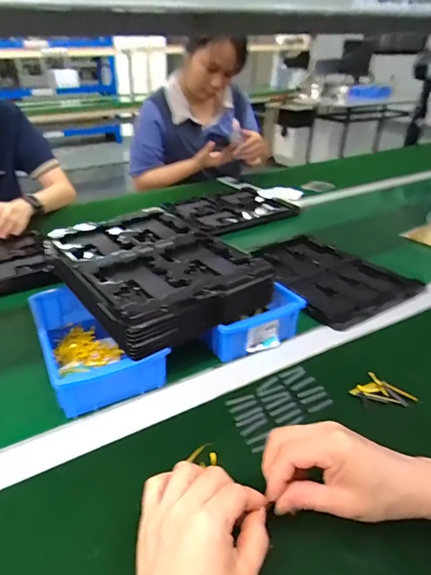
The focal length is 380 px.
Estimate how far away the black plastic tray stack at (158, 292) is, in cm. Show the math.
Edge pixels: (98, 322), (266, 261)
Actual span ≈ 25.3 cm
Span in pixels = √((266 - 98)² + (322 - 261)²) = 179 px
Distance = focal length · actual span / span in pixels = 380 · 25.3 / 179 = 53.7 cm
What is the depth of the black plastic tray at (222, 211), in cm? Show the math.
Edge pixels: (162, 205), (299, 210)
Actual span ≈ 34.4 cm
Span in pixels = √((299 - 162)² + (210 - 205)²) = 137 px
Distance = focal length · actual span / span in pixels = 380 · 34.4 / 137 = 95.4 cm
